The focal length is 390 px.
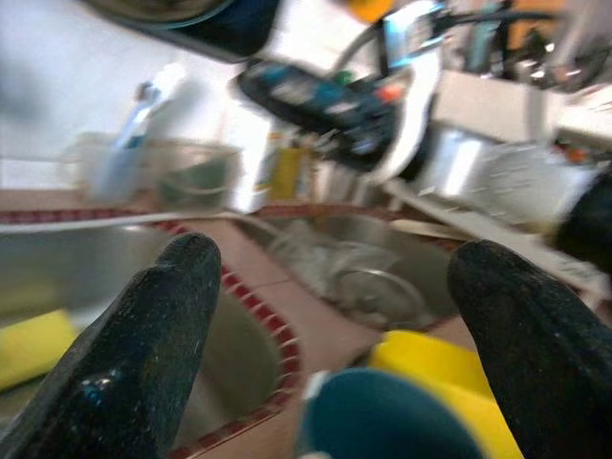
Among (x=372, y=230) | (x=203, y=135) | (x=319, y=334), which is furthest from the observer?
(x=372, y=230)

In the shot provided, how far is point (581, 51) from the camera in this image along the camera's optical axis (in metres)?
0.58

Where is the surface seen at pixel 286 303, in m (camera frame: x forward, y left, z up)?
(0.396, 0.023, -0.077)

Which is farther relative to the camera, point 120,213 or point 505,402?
point 120,213

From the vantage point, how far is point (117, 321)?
61mm

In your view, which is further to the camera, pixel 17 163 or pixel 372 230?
pixel 372 230

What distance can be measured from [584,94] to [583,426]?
739mm

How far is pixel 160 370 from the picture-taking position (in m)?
0.06

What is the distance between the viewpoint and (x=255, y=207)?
23.94 inches

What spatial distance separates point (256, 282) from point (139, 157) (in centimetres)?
22.3

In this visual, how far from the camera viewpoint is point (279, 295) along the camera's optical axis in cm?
40.6

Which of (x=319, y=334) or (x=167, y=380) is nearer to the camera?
(x=167, y=380)

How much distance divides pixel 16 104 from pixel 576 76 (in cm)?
77.3

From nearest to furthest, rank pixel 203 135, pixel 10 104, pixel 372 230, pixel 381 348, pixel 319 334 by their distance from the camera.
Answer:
pixel 381 348 < pixel 319 334 < pixel 10 104 < pixel 203 135 < pixel 372 230

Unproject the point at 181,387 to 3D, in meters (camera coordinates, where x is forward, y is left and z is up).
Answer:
(0.073, 0.024, -0.030)

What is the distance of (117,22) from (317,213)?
0.44m

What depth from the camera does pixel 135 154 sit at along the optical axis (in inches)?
18.57

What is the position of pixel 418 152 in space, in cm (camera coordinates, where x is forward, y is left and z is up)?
(25.3, -7.2, 5.0)

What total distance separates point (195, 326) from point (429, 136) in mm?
216

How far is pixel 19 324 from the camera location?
425 millimetres

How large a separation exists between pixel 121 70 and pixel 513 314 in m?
0.53

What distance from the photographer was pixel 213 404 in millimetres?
413

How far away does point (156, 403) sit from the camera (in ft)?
0.20
